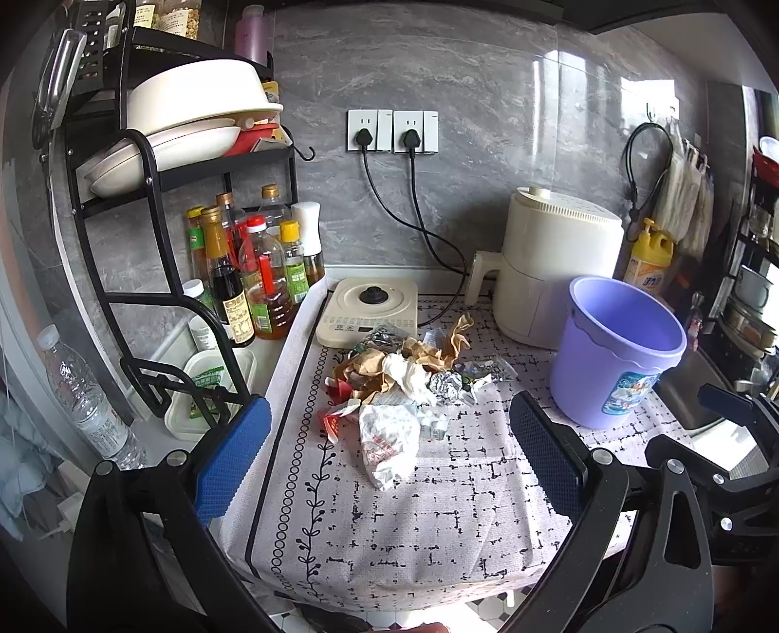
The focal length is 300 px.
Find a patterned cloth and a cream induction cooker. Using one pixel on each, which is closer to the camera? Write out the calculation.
Patterned cloth: at (472, 526), depth ≈ 24.7 cm
Cream induction cooker: at (361, 304), depth ≈ 56.8 cm
Comparison: 24.7 < 56.8
Answer: patterned cloth
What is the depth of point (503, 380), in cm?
43.3
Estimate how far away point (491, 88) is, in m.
0.443
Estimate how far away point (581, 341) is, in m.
0.311
